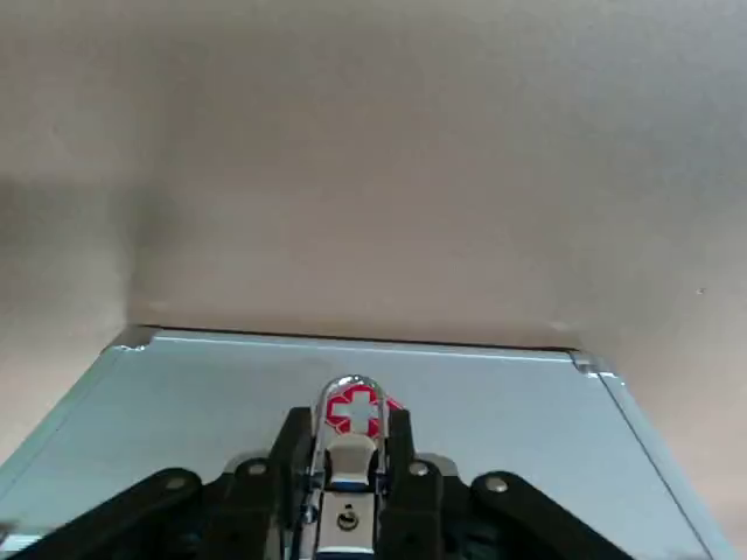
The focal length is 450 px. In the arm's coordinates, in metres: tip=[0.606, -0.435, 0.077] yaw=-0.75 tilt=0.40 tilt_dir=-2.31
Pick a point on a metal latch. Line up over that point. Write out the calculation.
Metal latch: at (347, 466)
Going straight down, the gripper lands at: (351, 433)
Gap right in the picture ≈ -0.001 m
Gap up in the picture ≈ -0.002 m
Picture right, in the arm's axes = (cos(yaw), sin(yaw)) = (cos(-0.75), sin(-0.75)) = (0.732, -0.682)
Picture up, in the arm's axes = (-sin(yaw), cos(yaw)) = (0.682, 0.732)
Move = gap right · picture right + gap up · picture up = -0.001 · (0.732, -0.682) + (-0.002) · (0.682, 0.732) = (-0.002, -0.001) m
Target = tip + move = (0.606, -0.435) + (-0.002, -0.001) = (0.604, -0.436) m
Distance to move = √((-0.002)² + (-0.001)²) = 0.002 m
Lined up to begin with (within 0.02 m)? 0.002 < 0.02, so yes
